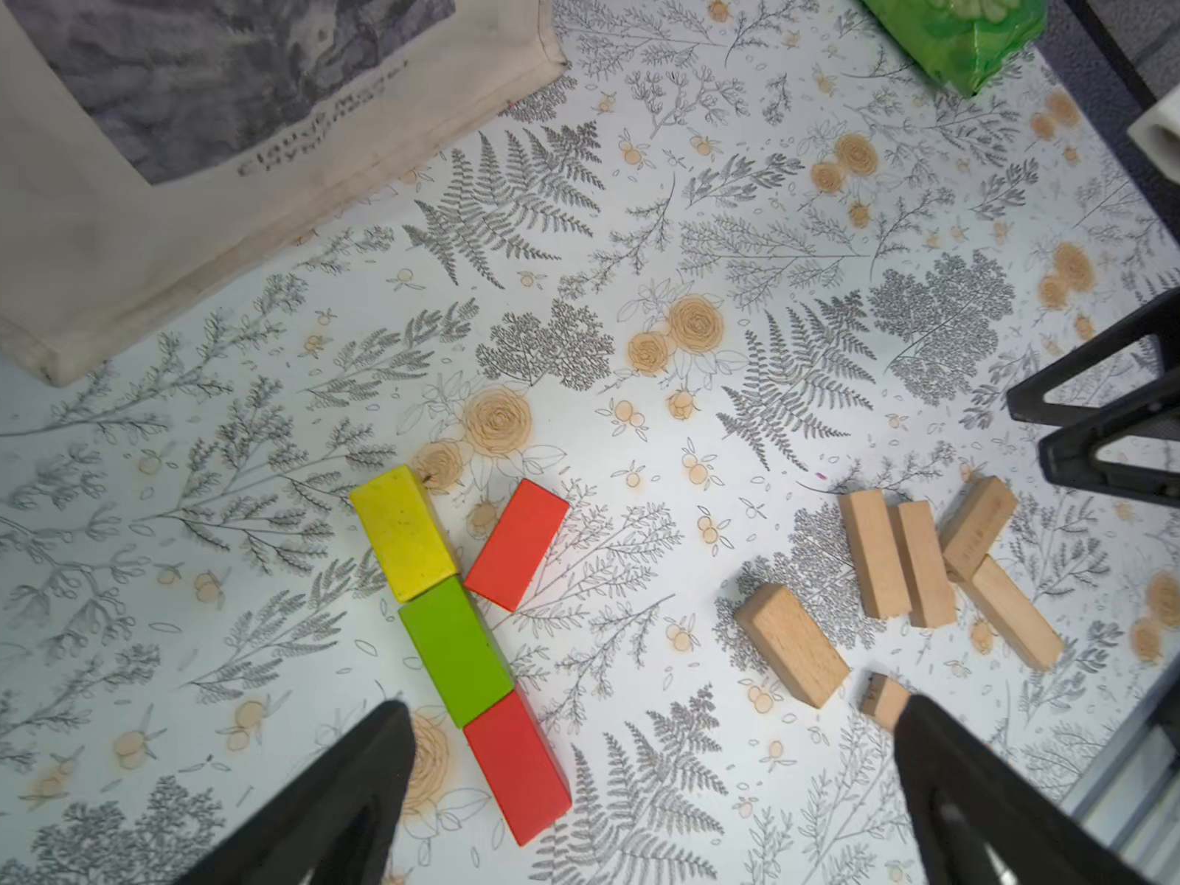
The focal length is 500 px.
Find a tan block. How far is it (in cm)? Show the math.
Position in the image: (799, 653)
Edge pixels: (768, 664), (817, 626)
Apparent size = sqrt((817 - 768)^2 + (664 - 626)^2) = 62 px
Physical size ≈ 3.4 cm
Depth = focal length * physical size / apparent size = 500 * 3.4 / 62 = 27.4 cm
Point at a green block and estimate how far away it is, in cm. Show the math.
Position in the image: (455, 643)
Edge pixels: (426, 591), (488, 708)
Apparent size = sqrt((488 - 426)^2 + (708 - 591)^2) = 132 px
Physical size ≈ 6.0 cm
Depth = focal length * physical size / apparent size = 500 * 6.0 / 132 = 22.7 cm
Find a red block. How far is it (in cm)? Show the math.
Position in the image: (504, 569)
Edge pixels: (493, 531), (543, 559)
Apparent size = sqrt((543 - 493)^2 + (559 - 531)^2) = 57 px
Physical size ≈ 2.9 cm
Depth = focal length * physical size / apparent size = 500 * 2.9 / 57 = 25.4 cm
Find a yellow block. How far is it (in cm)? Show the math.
Position in the image: (391, 502)
Edge pixels: (380, 476), (430, 587)
Apparent size = sqrt((430 - 380)^2 + (587 - 476)^2) = 122 px
Physical size ≈ 5.8 cm
Depth = focal length * physical size / apparent size = 500 * 5.8 / 122 = 23.8 cm
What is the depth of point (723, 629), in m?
0.300
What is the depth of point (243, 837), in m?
0.064
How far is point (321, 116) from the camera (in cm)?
25.1
